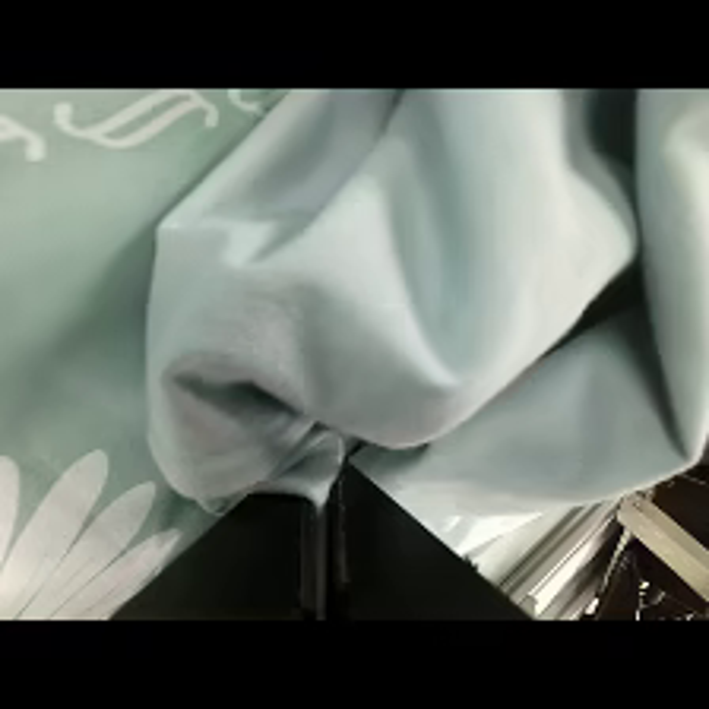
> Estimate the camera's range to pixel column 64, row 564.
17.3 cm
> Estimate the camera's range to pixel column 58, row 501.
16.3 cm
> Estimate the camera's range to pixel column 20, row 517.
15.9 cm
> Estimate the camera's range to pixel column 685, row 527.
53.6 cm
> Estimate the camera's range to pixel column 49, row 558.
16.9 cm
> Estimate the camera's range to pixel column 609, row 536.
57.6 cm
